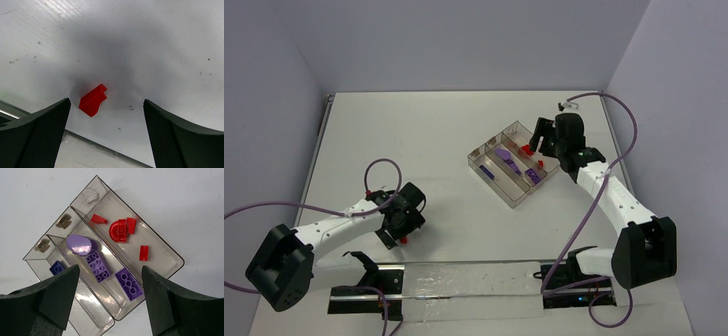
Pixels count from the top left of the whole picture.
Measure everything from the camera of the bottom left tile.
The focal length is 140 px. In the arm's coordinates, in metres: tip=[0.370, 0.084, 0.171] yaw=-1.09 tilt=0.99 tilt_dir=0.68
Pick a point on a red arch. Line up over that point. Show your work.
Red arch: at (118, 231)
Going straight down, the gripper lands at: (128, 266)
Gap right in the picture ≈ -0.026 m
Gap up in the picture ≈ 0.072 m
Picture right, in the arm's axes = (cos(yaw), sin(yaw)) = (cos(-1.09), sin(-1.09)) = (0.462, -0.887)
Picture up, in the arm's axes = (-sin(yaw), cos(yaw)) = (0.887, 0.462)
Move = gap right · picture right + gap up · picture up = -0.026 · (0.462, -0.887) + 0.072 · (0.887, 0.462) = (0.052, 0.056) m
New position = tip + move = (0.370, 0.084) + (0.052, 0.056) = (0.422, 0.140) m
Distance to move = √(0.052² + 0.056²) = 0.076 m
Lined up before moving (within 0.02 m)? 0.076 ≥ 0.02, so no
